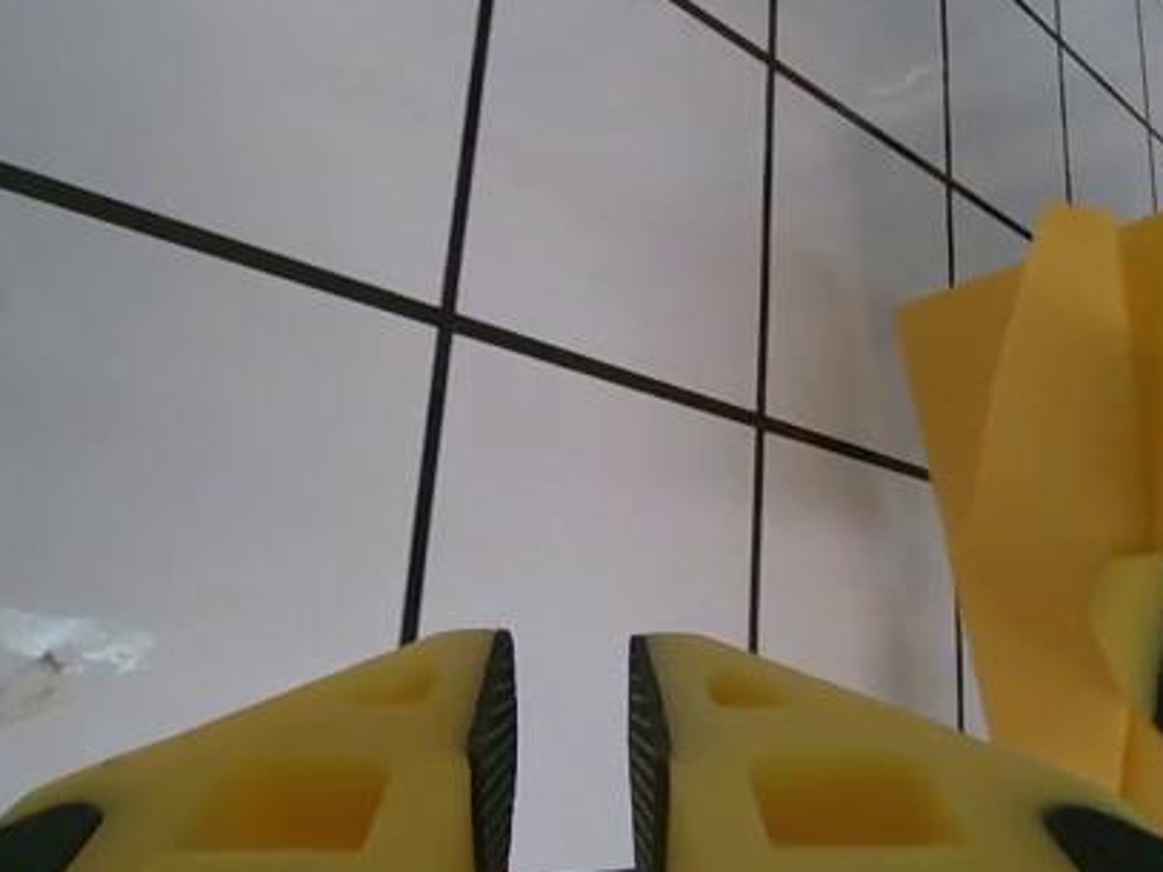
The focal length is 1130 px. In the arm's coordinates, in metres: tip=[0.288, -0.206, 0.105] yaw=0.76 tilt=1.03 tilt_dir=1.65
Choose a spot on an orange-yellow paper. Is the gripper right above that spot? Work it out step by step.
Orange-yellow paper: pixel (1098, 387)
Going straight down, the gripper lands at: (79, 641)
Error right in the picture: about 0.194 m
Error up in the picture: about 0.050 m
Picture right, in the arm's axes = (cos(yaw), sin(yaw)) = (cos(0.76), sin(0.76)) = (0.725, 0.689)
Picture up, in the arm's axes = (-sin(yaw), cos(yaw)) = (-0.689, 0.725)
Move = error right * picture right + error up * picture up = 0.194 * (0.725, 0.689) + 0.050 * (-0.689, 0.725) = (0.106, 0.170) m
Target = tip + move = (0.288, -0.206) + (0.106, 0.170) = (0.394, -0.036) m
Distance to move = sqrt(0.106^2 + 0.170^2) = 0.200 m
Lined up (within 0.02 m)? 0.200 >= 0.02, so no
